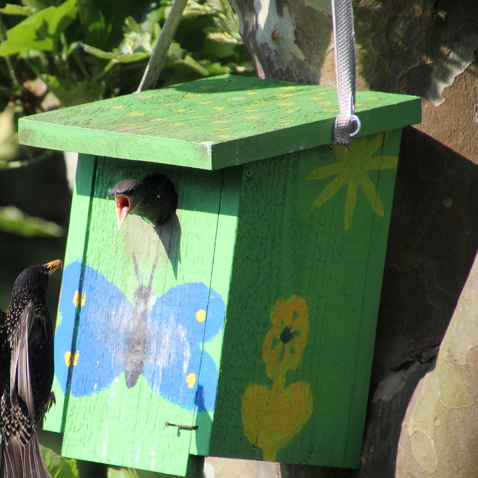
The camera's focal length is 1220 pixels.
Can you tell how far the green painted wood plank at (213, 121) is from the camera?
Roughly 0.926 m.

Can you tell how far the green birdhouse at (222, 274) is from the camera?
Roughly 0.901 m.

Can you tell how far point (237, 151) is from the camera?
Roughly 0.864 m.

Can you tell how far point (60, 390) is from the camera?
Roughly 0.978 m.

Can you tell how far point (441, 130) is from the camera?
Roughly 0.959 m.

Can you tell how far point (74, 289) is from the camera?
Roughly 0.976 m.

